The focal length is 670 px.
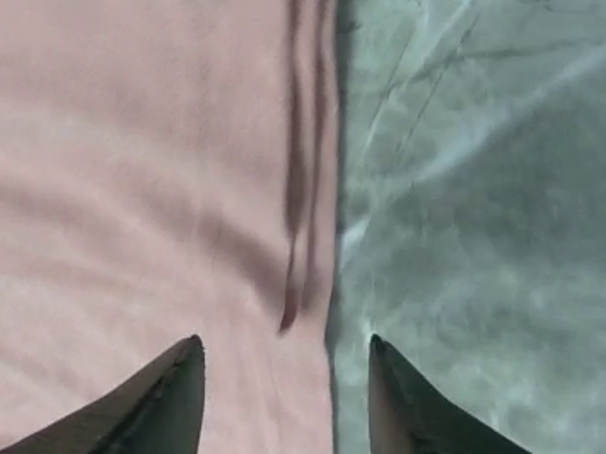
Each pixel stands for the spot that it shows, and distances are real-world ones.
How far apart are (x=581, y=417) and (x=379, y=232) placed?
83 mm

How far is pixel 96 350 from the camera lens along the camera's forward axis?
0.242 m

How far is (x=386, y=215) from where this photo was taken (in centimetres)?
16.3

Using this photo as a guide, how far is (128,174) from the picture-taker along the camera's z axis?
17.7 centimetres

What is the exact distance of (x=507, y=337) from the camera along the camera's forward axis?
17.6cm

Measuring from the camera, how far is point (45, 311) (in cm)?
23.3

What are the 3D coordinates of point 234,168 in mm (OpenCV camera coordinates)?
(-17, -14, 166)

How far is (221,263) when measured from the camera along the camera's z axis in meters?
0.189

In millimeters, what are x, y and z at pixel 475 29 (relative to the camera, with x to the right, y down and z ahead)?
(32, -37, 128)

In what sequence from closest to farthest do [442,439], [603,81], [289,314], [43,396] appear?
[442,439] → [603,81] → [289,314] → [43,396]

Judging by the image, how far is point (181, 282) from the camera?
19.9 cm

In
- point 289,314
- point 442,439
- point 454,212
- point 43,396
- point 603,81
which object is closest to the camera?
point 442,439

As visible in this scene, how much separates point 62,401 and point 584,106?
0.235 m

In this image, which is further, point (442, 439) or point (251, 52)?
point (251, 52)

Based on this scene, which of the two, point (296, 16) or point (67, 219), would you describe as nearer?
point (296, 16)

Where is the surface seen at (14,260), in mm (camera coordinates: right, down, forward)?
(-94, 11, 218)

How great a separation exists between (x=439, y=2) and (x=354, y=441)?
0.157 meters

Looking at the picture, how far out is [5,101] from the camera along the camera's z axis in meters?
0.171

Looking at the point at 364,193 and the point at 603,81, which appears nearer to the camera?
the point at 603,81

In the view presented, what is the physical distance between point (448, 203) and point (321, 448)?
12.3 centimetres

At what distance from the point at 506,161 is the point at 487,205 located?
0.50 inches

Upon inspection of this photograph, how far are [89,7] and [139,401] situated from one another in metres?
0.089

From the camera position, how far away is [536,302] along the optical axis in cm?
16.6
